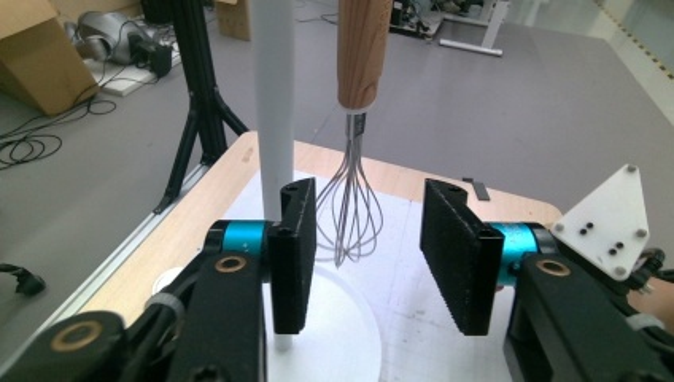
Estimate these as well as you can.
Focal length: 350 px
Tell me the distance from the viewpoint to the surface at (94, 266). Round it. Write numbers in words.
One hundred eight centimetres
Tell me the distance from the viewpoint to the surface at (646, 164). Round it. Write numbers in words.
One hundred eighty centimetres
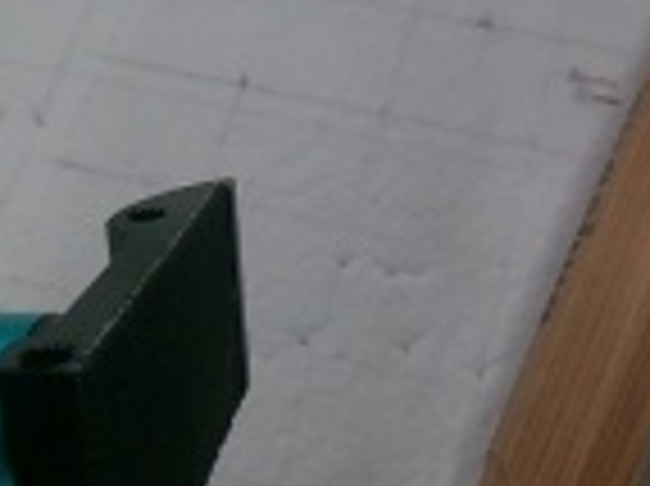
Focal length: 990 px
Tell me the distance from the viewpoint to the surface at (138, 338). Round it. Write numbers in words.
Eight centimetres
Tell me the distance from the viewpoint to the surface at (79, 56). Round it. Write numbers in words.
Seventeen centimetres
